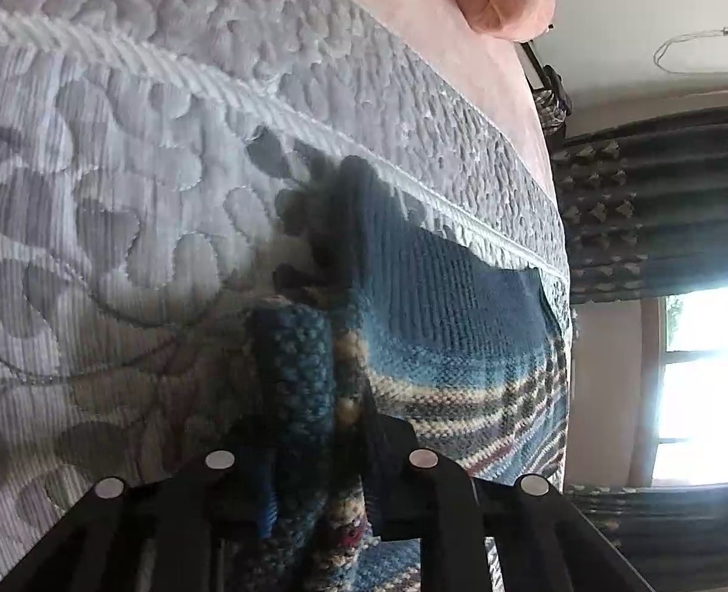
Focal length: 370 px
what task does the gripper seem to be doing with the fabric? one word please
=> folding
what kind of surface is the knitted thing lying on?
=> a quilted bedspread
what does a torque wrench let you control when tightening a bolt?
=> how tight it gets
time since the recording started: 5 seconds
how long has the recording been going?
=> it has been going for 5 seconds.
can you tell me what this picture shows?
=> a black gripper is at a blue, striped knitted garment on a grey quilted bed, with dark curtains and a bright window off to the side.
Please tell me the depth of the spot at <281, 239> as seen from the camera.
=> 141 mm
Distance from the grey quilted bedspread at <39, 199> to the spot at <131, 135>?
=> 39 mm
